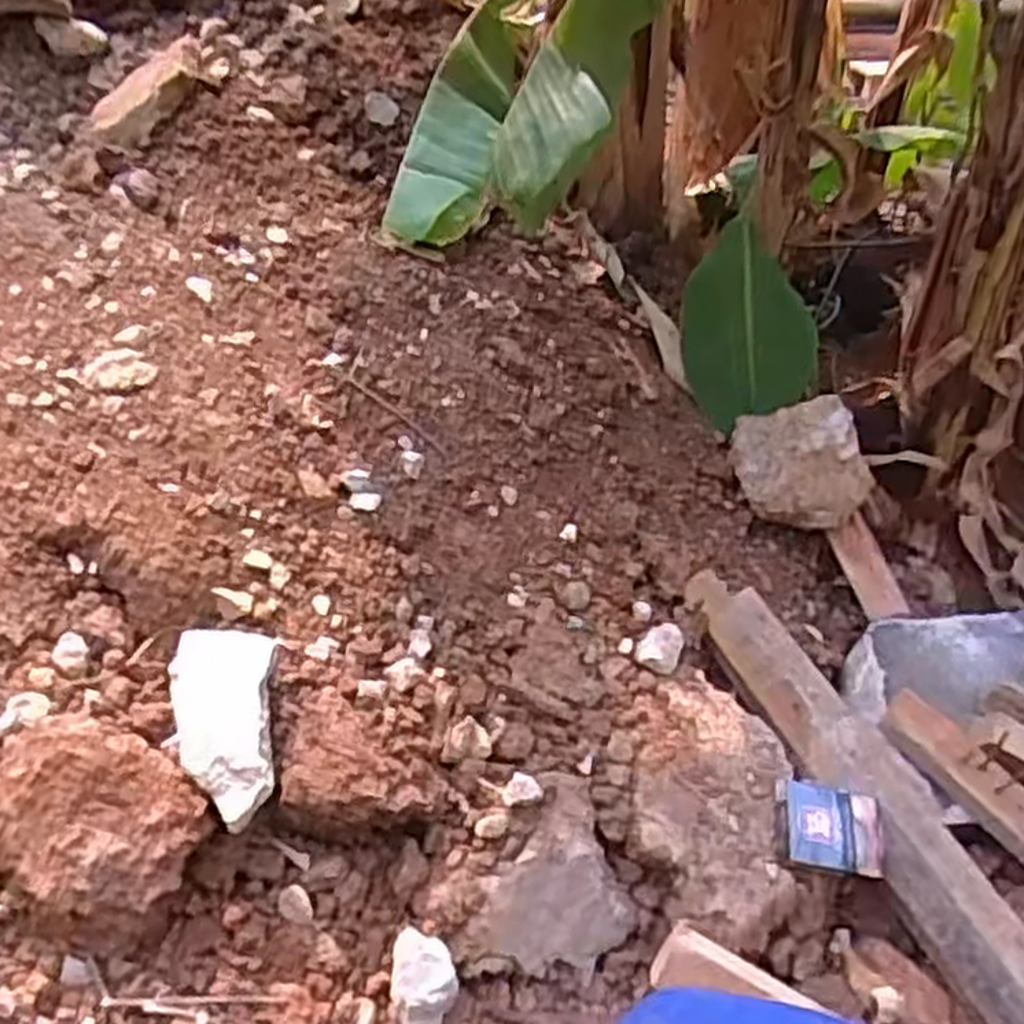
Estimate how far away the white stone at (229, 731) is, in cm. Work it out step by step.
Endpoints: (231, 630), (228, 831)
True span ≈ 13.3 cm
Apparent span = √((231 - 228)² + (831 - 630)²) = 201 px
Focal length ≈ 1030 px
Depth = focal length · true span / apparent span = 1030 · 13.3 / 201 = 68.2 cm
